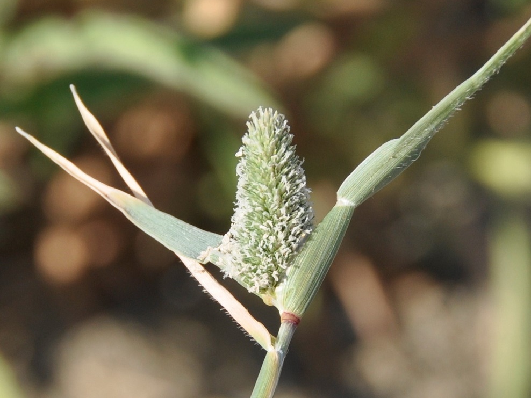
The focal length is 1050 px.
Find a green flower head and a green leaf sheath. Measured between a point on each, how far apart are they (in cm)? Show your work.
Green flower head: pixel (266, 205), depth: about 8.7 cm
Green leaf sheath: pixel (445, 109), depth: about 8.5 cm
Gap across the image: about 1.7 cm
Depth gap = 8.7 - 8.5 = 0.2 cm
Total distance = sqrt(gap across the image^2 + depth gap^2) = sqrt(1.7^2 + 0.2^2) = 1.7 cm
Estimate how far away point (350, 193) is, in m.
0.086
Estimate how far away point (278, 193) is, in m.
0.086
